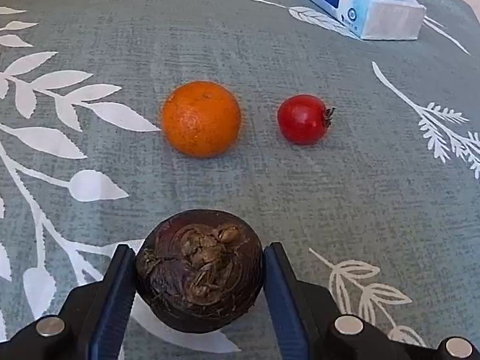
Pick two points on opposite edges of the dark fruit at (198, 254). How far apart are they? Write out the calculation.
Actual size ≈ 4.0 cm
Opposite edges: (196, 209), (202, 334)
Size in the image = √((202 - 196)² + (334 - 209)²) = 125 px
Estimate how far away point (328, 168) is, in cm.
19.9
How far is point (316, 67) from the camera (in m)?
0.266
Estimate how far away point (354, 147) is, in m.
0.214
